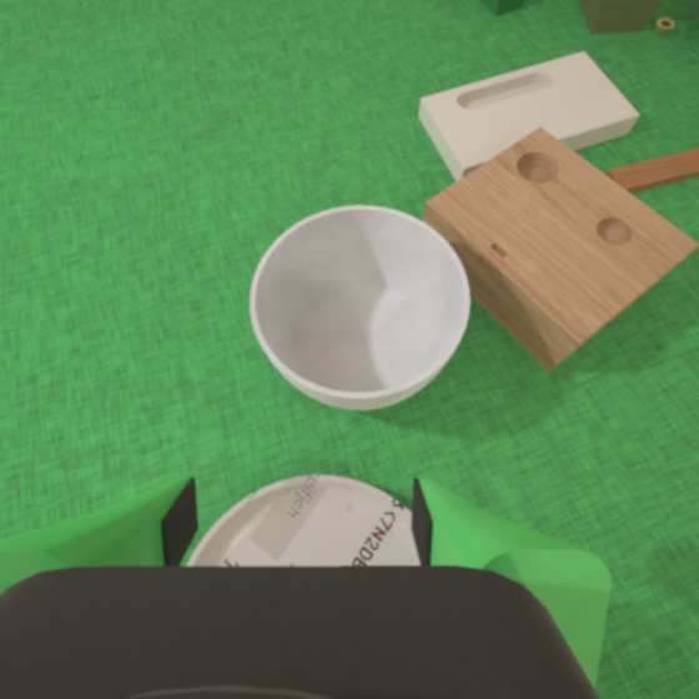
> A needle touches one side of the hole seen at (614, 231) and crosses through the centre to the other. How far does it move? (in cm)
1.9
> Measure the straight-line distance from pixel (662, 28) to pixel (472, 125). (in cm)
19.9
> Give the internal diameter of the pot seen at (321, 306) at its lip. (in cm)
9.8
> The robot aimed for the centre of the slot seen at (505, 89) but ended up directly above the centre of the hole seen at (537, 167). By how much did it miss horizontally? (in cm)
9.8
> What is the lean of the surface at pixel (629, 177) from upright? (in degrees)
90
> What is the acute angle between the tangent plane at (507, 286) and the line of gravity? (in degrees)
1
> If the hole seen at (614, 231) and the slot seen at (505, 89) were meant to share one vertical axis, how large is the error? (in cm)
14.8
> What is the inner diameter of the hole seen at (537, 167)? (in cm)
2.4
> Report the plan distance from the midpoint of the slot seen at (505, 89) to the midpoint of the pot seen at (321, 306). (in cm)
21.9
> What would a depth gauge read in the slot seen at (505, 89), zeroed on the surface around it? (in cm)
0.9
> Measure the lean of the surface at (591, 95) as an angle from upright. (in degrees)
90
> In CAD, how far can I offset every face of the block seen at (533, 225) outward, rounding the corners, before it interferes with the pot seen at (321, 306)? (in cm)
2.4
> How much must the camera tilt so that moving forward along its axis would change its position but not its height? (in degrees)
67
